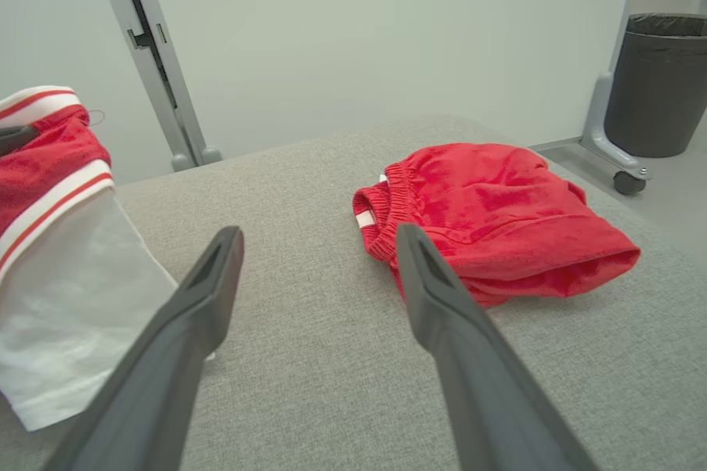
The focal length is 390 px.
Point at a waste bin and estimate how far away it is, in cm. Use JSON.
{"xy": [674, 81], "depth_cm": 88.9}
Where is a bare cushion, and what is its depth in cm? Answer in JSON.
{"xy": [306, 395], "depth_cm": 23.8}
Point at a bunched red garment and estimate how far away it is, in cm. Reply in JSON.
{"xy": [494, 223], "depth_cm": 26.1}
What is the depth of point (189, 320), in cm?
7.6
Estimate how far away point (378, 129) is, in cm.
54.5
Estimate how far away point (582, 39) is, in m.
0.878
